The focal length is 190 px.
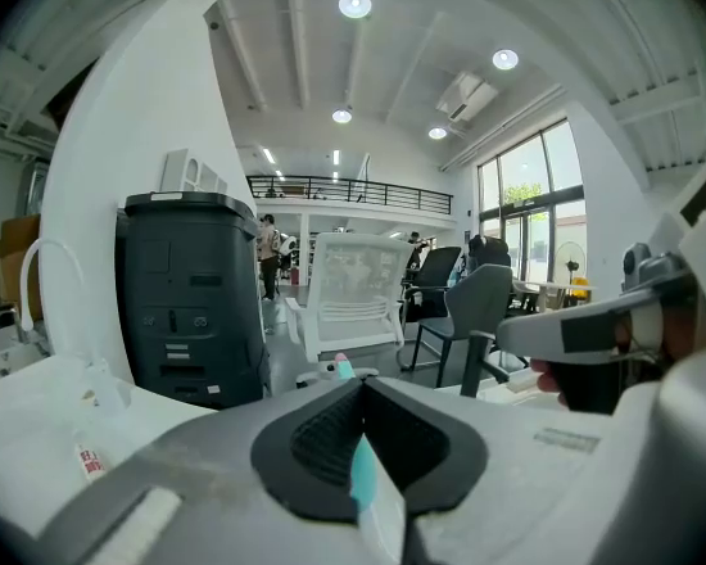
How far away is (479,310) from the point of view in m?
0.88

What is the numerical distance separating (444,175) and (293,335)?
6.68 metres

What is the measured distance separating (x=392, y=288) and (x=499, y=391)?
60.8 centimetres

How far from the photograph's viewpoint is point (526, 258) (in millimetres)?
3657

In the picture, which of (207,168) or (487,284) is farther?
(207,168)

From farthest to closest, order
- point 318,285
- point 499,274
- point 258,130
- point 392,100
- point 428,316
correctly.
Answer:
point 258,130 > point 392,100 > point 428,316 > point 499,274 > point 318,285

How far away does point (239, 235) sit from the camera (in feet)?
2.32

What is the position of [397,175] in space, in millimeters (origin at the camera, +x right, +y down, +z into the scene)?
(1350, -3274, 5369)

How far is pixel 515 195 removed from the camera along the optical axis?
3747 millimetres

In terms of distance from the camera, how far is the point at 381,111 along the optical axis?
174.90 inches

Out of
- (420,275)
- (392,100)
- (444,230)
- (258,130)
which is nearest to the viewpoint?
(420,275)

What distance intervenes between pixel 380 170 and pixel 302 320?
5.86 meters

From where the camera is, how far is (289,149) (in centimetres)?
497.6

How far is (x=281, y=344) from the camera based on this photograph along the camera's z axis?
5.747 ft

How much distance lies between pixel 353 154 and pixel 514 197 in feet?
15.20

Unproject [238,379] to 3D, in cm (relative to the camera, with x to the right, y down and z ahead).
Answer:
(-47.3, 40.2, 68.7)

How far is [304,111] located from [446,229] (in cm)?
572.6

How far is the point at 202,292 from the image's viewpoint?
0.61 meters

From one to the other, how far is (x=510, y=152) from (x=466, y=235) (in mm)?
2642

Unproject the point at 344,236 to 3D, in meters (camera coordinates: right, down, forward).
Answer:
(-0.030, -0.162, 0.674)

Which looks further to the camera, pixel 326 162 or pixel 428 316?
pixel 326 162

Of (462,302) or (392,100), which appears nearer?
(462,302)

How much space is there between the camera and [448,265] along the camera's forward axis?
1.36 meters
